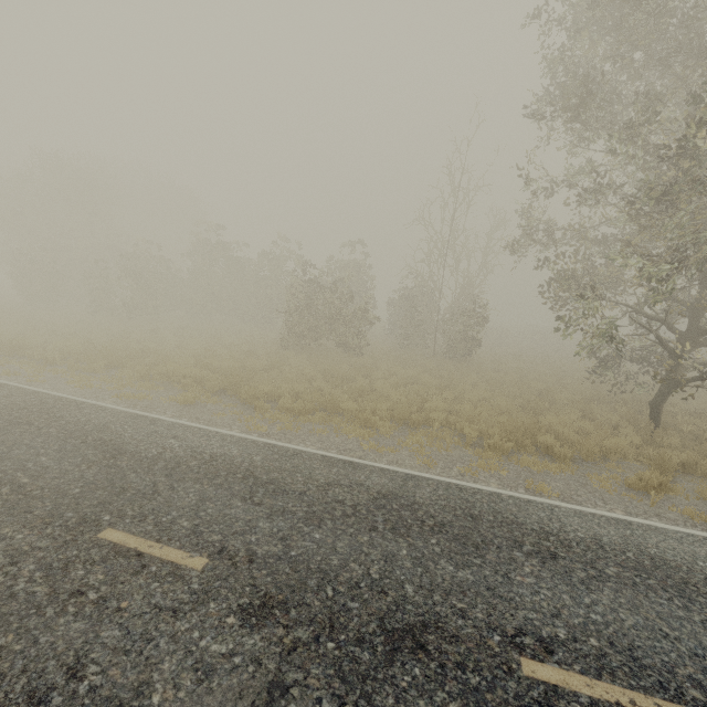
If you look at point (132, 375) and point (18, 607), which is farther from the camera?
point (132, 375)

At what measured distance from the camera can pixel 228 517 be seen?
504cm

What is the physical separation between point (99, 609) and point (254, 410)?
6700mm

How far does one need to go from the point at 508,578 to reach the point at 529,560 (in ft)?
1.91

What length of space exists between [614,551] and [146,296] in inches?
1063

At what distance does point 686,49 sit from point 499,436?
10930 mm

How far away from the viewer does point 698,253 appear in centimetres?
714

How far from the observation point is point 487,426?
10406 millimetres

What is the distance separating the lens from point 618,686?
3.27 metres

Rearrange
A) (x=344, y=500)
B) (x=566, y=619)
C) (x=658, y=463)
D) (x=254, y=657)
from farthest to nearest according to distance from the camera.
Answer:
(x=658, y=463), (x=344, y=500), (x=566, y=619), (x=254, y=657)

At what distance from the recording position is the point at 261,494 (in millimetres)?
5703

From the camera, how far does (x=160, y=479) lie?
19.0 ft

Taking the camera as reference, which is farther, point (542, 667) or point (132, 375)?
point (132, 375)

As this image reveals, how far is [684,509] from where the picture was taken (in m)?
6.97

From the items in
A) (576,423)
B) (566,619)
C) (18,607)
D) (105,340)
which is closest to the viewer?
(18,607)

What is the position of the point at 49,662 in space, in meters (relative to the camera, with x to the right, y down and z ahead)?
(-2.58, 2.62, 3.00)

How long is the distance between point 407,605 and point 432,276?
17953 mm

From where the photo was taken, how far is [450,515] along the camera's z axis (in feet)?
18.8

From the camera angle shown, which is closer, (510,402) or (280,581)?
(280,581)

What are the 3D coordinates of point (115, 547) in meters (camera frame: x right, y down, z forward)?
(-2.88, 2.35, 4.28)

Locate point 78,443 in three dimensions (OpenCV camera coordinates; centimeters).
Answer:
(-522, 171, 672)

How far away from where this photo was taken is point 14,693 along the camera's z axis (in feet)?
9.09
